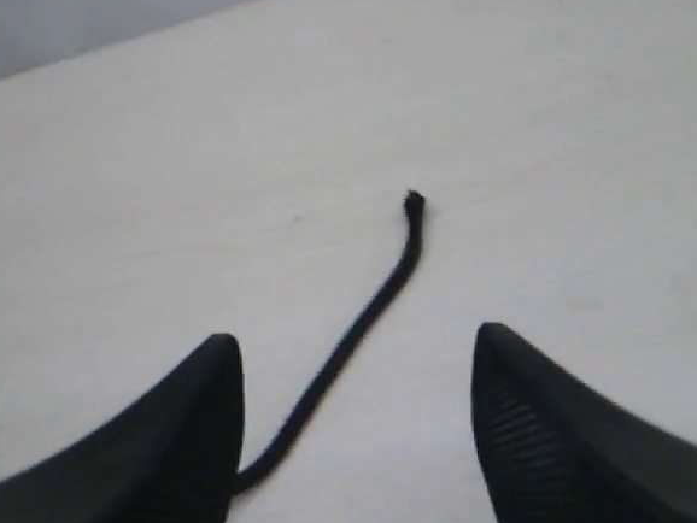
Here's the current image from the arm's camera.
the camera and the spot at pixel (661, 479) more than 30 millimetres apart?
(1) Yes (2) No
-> 1
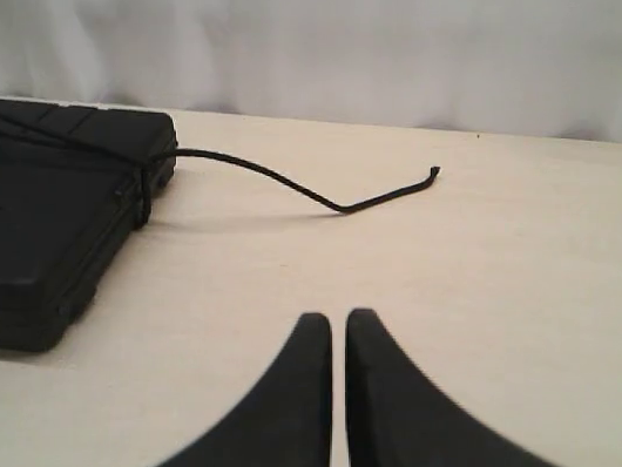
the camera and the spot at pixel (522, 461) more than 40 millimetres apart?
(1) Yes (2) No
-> 1
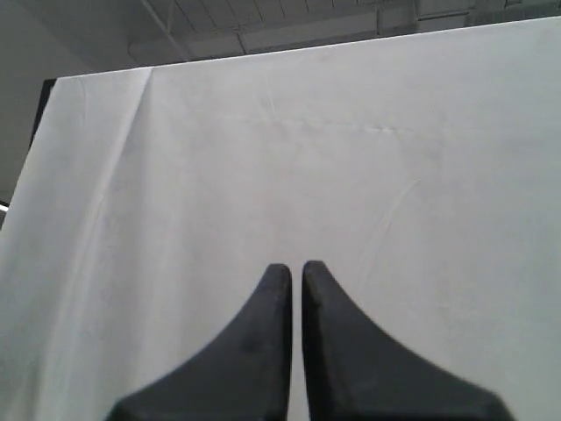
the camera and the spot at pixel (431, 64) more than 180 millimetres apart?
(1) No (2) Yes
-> 2
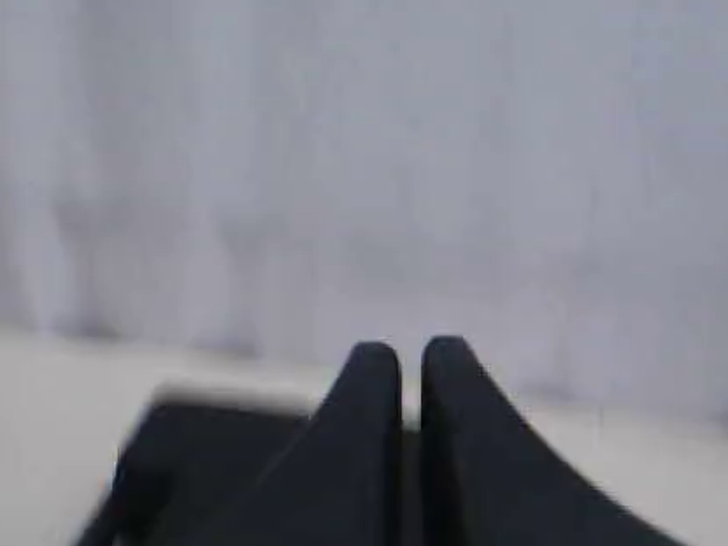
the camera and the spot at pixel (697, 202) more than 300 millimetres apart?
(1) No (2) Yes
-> 2
